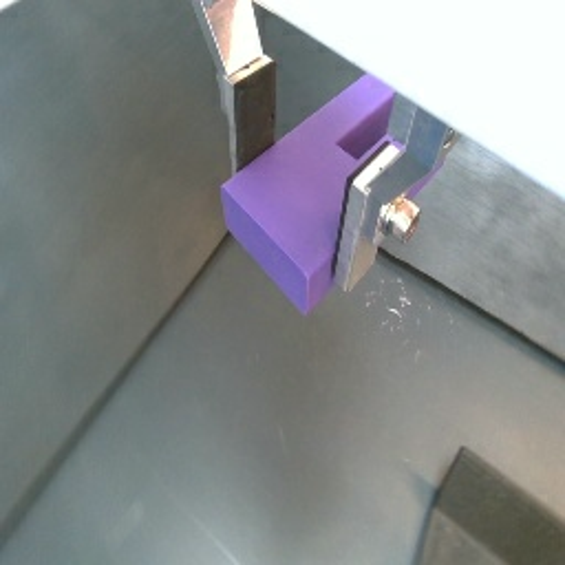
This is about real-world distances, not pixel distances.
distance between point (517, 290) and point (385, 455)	168 mm
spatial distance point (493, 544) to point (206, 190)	318 mm
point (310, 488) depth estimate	261 mm
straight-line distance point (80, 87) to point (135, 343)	162 mm
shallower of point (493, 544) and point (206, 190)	point (493, 544)
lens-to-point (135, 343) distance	300 mm
